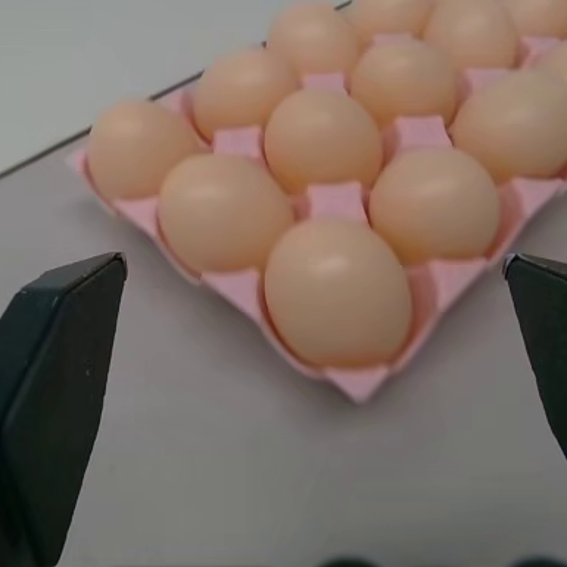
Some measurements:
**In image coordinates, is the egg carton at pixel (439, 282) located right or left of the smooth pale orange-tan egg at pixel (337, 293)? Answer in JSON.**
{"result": "right"}

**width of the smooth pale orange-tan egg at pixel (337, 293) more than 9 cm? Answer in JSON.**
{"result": false}

